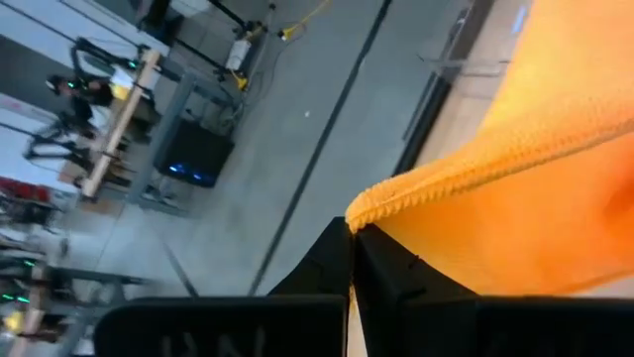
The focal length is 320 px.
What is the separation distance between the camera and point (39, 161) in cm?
312.7

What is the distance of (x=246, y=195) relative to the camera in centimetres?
261.3

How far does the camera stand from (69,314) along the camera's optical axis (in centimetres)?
281.4

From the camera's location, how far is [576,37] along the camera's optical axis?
176 millimetres

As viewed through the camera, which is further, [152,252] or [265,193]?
[152,252]

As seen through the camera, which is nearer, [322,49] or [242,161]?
[322,49]

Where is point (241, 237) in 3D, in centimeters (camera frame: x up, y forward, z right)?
(-43.4, 248.1, -60.8)

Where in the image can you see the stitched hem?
[466, 169]

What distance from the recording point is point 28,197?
3.387 metres

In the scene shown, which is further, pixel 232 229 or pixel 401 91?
pixel 232 229

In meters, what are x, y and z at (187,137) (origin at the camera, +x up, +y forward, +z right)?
(0.385, 2.797, -1.155)

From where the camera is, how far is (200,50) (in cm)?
326.9

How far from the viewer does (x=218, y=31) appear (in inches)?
131.24

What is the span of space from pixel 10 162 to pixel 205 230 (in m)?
2.075

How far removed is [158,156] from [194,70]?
0.828 meters

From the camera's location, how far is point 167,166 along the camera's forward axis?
2785 mm

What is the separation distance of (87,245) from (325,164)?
340.3 cm

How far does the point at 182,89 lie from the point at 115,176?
0.957 m
